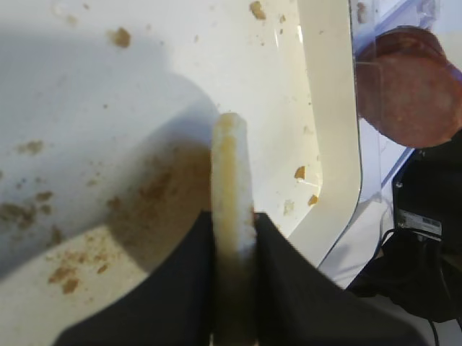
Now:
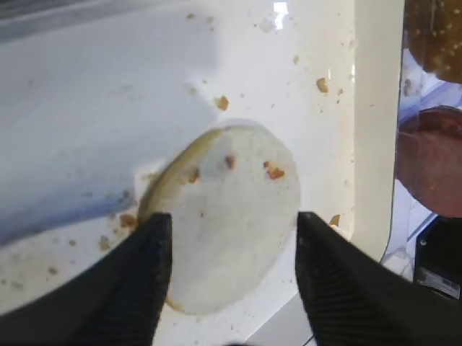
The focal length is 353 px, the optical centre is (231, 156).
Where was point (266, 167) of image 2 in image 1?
moved
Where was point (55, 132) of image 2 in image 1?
out of view
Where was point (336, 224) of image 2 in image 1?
[302, 177]
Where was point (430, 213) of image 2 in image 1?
[402, 151]
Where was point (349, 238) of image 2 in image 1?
[319, 191]
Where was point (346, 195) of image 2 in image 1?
[308, 143]
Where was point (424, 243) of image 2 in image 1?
[400, 185]
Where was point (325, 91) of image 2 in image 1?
[263, 17]
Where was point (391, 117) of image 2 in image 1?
[345, 42]
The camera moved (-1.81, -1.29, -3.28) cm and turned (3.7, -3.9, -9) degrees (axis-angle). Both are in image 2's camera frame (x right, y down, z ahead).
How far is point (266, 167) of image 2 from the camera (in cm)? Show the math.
In image 1: it moved, so can't triangulate
Depth by eye ≈ 18.7 cm
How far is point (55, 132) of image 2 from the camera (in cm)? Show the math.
In image 1: out of view, so can't triangulate
Depth by eye ≈ 11.6 cm
